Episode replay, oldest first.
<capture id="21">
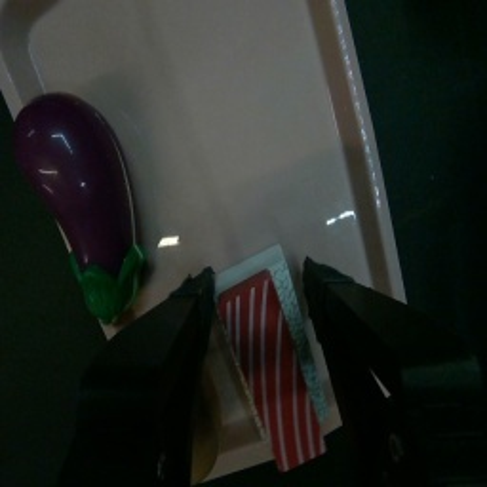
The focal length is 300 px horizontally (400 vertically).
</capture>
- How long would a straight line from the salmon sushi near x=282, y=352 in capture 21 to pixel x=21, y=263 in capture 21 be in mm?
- ~147 millimeters
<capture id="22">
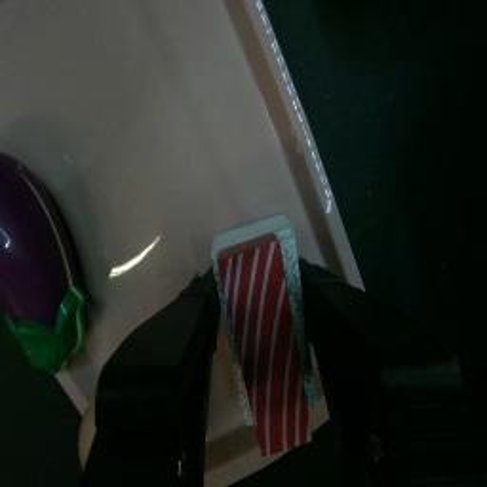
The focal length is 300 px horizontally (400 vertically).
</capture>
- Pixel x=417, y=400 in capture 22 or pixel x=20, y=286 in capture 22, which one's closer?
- pixel x=417, y=400 in capture 22
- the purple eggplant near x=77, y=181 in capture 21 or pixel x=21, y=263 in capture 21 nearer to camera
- the purple eggplant near x=77, y=181 in capture 21
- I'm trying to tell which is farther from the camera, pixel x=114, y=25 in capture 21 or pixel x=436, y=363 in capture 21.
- pixel x=114, y=25 in capture 21
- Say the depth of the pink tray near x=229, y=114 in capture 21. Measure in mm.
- ~153 millimeters
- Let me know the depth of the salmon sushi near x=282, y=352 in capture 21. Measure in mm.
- ~139 millimeters
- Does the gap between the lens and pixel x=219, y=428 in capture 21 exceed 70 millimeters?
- yes
